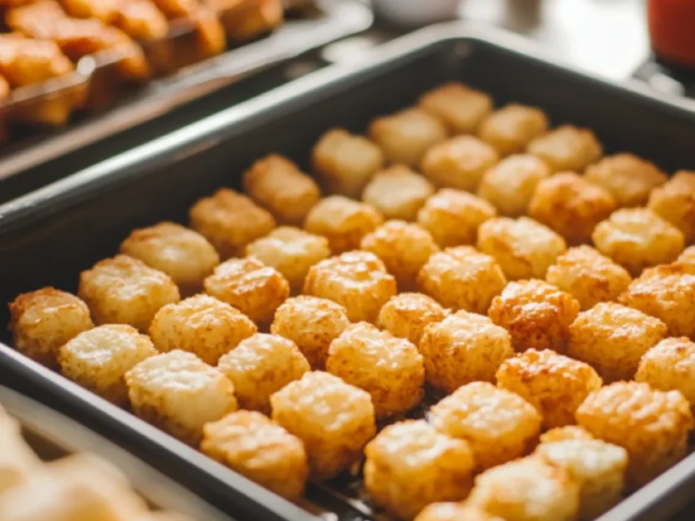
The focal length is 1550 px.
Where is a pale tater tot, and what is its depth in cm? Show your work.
Position in the image: (639, 426)
Edge pixels: (588, 396), (685, 453)
Size in pixels = sqrt((685 - 588)^2 + (453 - 396)^2) = 113 px
Actual size ≈ 2.7 cm
Distance from the camera = focal length * actual size / size in pixels = 1550 * 2.7 / 113 = 37.0 cm
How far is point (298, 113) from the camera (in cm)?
48.9
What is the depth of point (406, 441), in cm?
36.5
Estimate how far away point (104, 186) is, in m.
0.43
